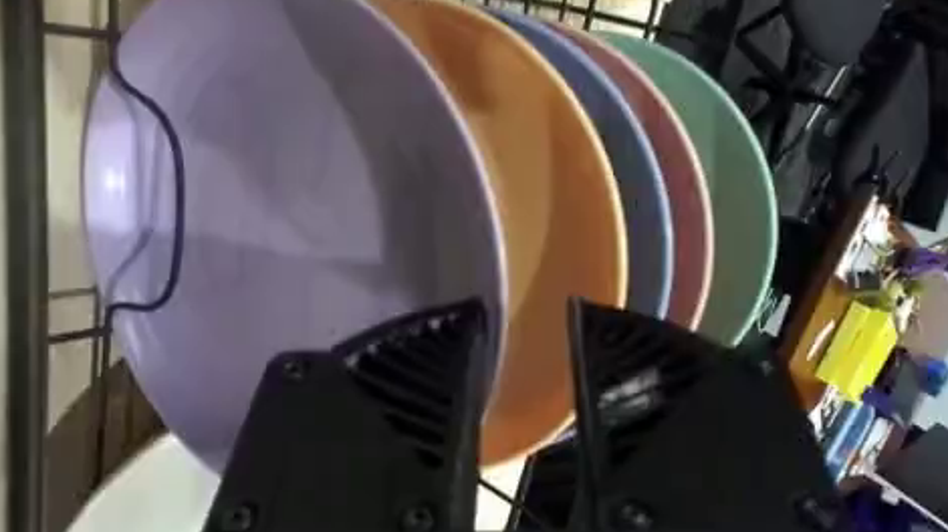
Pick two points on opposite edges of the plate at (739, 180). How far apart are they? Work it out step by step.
Actual size ~ 12.1 cm
Edge pixels: (666, 48), (757, 316)
Size in the image = sqrt((757 - 666)**2 + (316 - 48)**2) = 283 px
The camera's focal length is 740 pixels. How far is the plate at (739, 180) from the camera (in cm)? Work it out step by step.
Depth = focal length * actual size / size in the image = 740 * 12.1 / 283 = 31.6 cm
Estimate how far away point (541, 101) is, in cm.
24.3
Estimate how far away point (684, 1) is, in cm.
206.8
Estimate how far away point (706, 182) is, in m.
0.314
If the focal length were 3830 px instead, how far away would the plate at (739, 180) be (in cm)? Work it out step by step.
Depth = focal length * actual size / size in the image = 3830 * 12.1 / 283 = 163.8 cm
